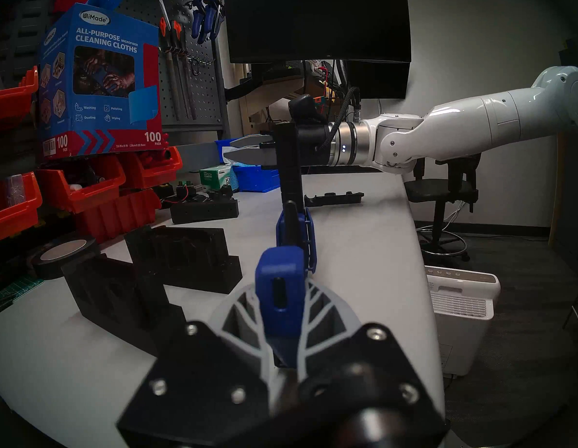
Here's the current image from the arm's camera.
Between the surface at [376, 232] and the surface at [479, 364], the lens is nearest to the surface at [376, 232].
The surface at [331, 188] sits 0.639 m from the camera.
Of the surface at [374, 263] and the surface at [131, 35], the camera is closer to the surface at [374, 263].
